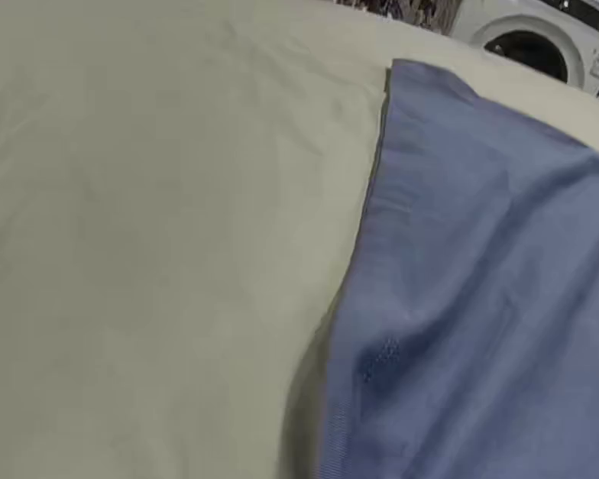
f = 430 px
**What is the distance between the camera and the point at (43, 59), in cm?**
32.9 cm.

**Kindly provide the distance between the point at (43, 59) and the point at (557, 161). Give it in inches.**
The distance is about 17.4 in.

